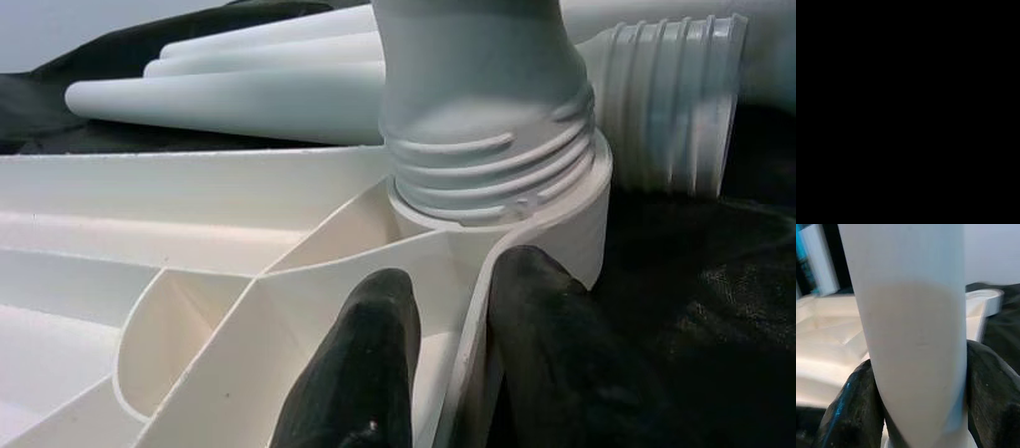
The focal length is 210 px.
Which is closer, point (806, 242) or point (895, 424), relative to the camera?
point (895, 424)

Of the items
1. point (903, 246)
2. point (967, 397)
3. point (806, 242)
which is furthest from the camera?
point (806, 242)

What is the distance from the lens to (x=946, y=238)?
56 mm

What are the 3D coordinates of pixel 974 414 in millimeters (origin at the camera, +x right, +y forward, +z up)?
(22, 70, -27)

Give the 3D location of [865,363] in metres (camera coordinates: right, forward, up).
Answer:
(-0.016, 0.077, -0.010)

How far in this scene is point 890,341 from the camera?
2.41 inches

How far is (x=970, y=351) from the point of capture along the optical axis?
75mm

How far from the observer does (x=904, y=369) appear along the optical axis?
2.48 inches

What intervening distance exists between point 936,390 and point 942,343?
1.6 centimetres

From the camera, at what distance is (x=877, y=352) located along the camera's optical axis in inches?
2.56

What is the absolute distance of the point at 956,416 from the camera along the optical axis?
7.3 centimetres

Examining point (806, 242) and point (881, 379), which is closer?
point (881, 379)

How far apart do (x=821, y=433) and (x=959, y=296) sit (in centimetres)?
5.6

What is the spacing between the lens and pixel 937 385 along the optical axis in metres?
0.065

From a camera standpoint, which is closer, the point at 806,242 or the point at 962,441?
the point at 962,441

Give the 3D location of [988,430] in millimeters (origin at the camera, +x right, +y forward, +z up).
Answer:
(25, 64, -29)

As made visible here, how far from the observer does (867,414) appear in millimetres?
62

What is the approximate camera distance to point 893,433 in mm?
77

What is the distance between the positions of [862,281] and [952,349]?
0.034m

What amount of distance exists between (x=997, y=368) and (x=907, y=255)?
0.144 feet

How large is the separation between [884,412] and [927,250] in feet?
0.184

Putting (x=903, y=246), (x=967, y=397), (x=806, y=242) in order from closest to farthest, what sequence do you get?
(x=903, y=246)
(x=967, y=397)
(x=806, y=242)
